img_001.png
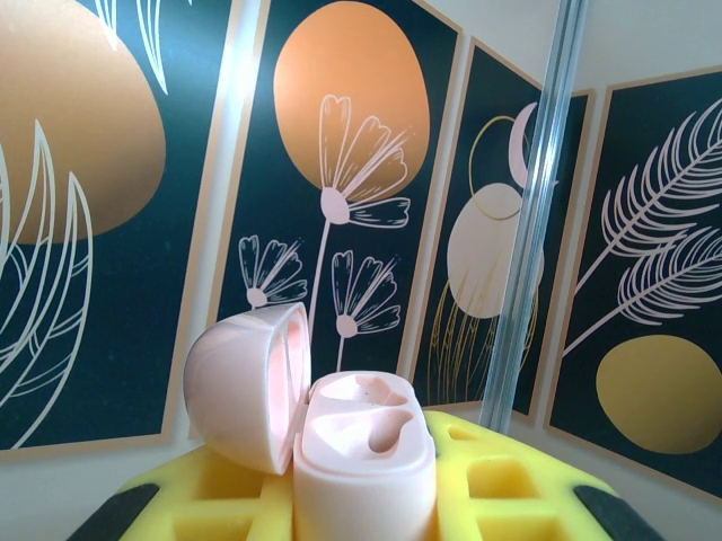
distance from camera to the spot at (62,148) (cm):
41
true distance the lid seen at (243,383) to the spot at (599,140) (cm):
89
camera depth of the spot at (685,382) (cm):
65
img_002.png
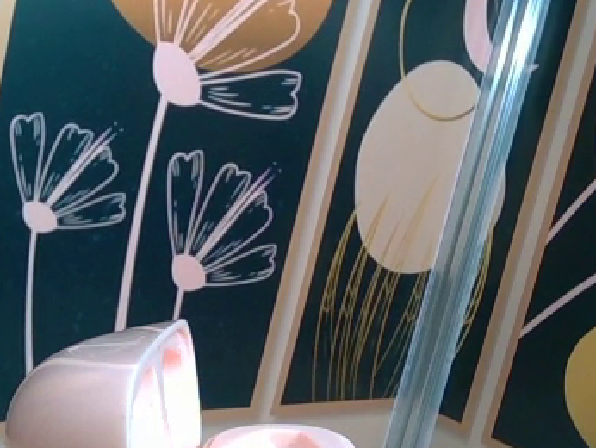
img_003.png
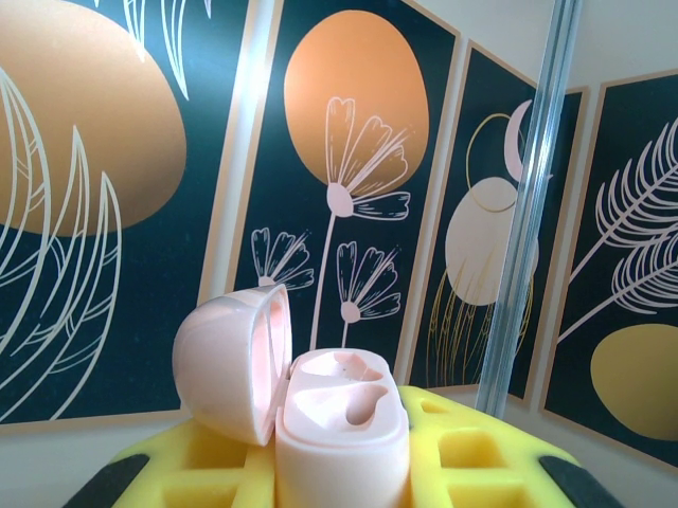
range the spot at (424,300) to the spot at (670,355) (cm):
38
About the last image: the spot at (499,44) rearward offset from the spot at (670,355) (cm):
12
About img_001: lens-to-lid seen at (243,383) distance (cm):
7
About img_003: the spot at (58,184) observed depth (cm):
42
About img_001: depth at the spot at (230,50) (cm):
49
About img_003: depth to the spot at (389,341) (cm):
70
